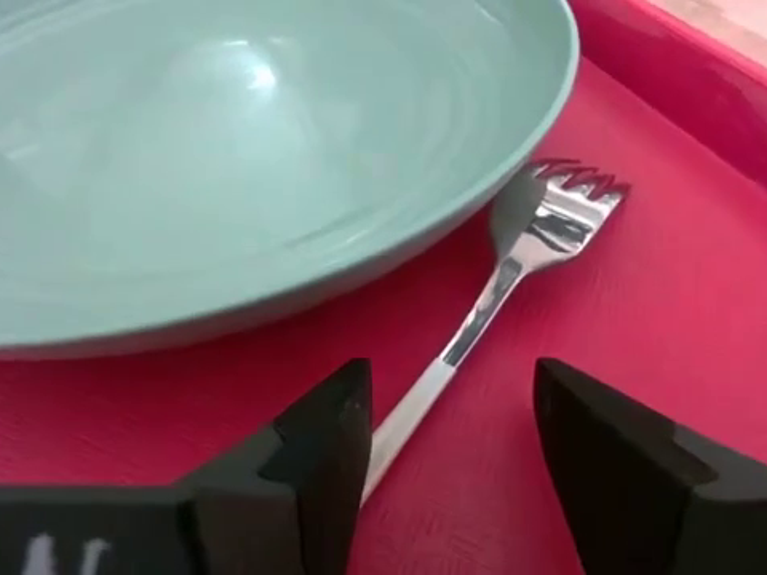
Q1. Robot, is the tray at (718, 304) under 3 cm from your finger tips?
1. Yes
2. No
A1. 2

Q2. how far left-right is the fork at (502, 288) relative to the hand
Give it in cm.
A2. 1.3 cm right

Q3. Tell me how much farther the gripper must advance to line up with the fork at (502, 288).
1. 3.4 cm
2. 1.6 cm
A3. 2

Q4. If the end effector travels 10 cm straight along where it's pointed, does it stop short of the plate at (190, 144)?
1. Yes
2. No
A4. 2

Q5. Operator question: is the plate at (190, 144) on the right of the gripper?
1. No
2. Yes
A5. 1

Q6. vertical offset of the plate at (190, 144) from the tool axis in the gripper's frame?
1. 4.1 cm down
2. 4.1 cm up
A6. 2

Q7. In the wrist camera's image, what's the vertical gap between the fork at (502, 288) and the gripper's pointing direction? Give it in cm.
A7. 1.4 cm up

